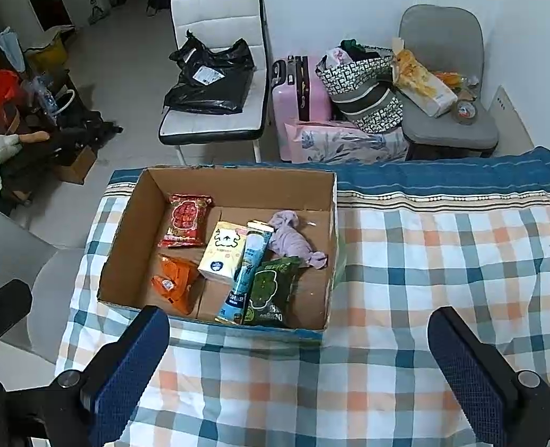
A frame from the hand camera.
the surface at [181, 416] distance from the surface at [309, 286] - 0.290 m
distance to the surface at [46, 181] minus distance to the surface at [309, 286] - 1.264 m
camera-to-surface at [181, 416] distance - 0.414 m
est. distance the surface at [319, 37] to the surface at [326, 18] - 0.099 m
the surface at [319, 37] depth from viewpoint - 1.223 m
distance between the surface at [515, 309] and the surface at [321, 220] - 0.388 m
